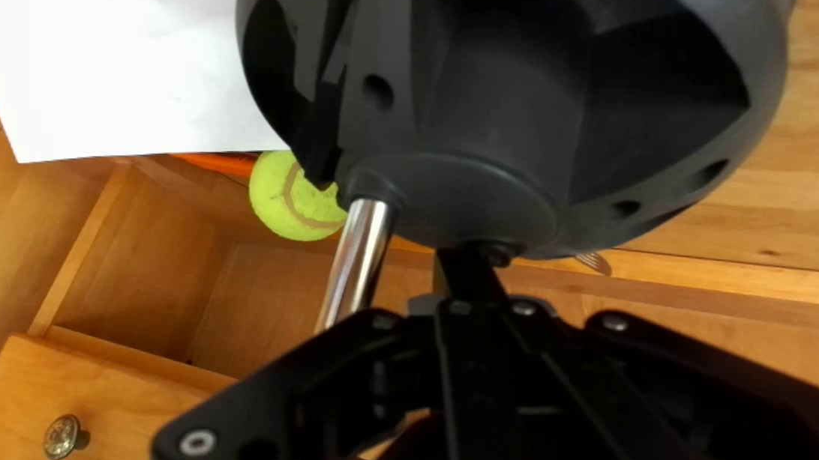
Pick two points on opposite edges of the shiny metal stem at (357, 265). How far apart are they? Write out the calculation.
True span: about 1.3 cm
Edges: (334, 259), (378, 272)
Span in the image = sqrt((378 - 334)^2 + (272 - 259)^2) = 46 px
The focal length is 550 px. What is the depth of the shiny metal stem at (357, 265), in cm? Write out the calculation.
Distance from the camera = focal length * true span / span in the image = 550 * 1.3 / 46 = 15.5 cm
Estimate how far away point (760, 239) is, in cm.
29.0
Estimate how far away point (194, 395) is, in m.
0.278
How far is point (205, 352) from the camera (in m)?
0.494
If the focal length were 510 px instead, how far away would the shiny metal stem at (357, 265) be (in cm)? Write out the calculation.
Distance from the camera = focal length * true span / span in the image = 510 * 1.3 / 46 = 14.4 cm
